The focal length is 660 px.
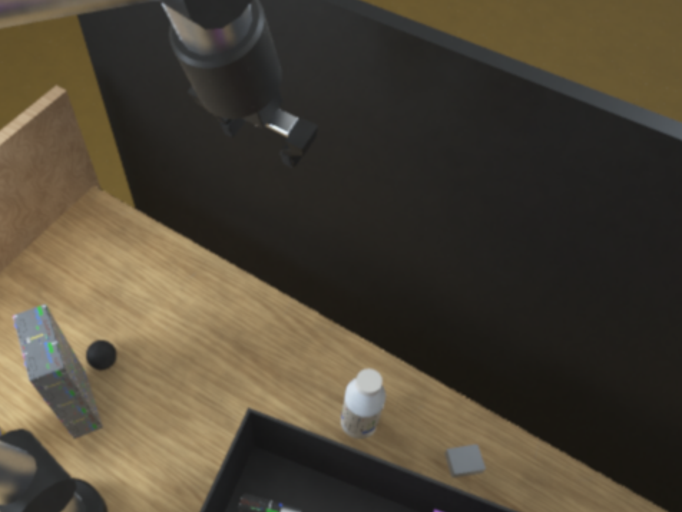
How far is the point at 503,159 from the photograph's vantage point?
70.8cm

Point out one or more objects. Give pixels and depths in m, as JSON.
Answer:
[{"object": "block", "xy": [464, 461], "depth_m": 0.842}, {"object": "box", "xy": [56, 370], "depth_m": 0.694}]

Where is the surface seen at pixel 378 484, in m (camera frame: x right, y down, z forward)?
(0.045, 0.274, 0.785)

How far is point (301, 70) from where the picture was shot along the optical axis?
0.77 meters

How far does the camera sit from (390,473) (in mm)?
745

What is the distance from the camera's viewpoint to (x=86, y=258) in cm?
100.1

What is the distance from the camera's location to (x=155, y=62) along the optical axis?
904mm

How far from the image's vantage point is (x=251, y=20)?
0.48 metres

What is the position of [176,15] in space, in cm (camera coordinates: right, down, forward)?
(-10.9, -15.9, 44.1)

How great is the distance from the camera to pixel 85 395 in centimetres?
78.6

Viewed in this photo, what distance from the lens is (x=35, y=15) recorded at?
0.34 m
